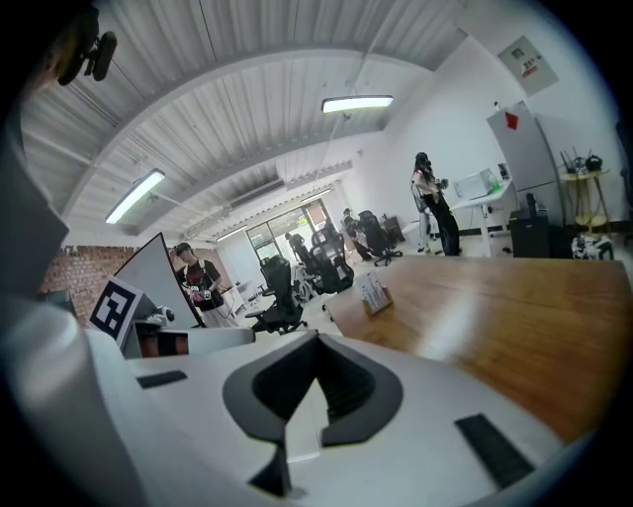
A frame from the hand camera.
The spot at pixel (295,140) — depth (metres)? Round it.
2.43
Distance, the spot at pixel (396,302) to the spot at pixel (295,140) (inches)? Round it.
122
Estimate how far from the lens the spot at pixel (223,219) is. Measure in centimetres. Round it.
352
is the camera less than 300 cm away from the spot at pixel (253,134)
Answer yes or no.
yes
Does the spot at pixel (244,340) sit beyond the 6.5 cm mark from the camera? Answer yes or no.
yes
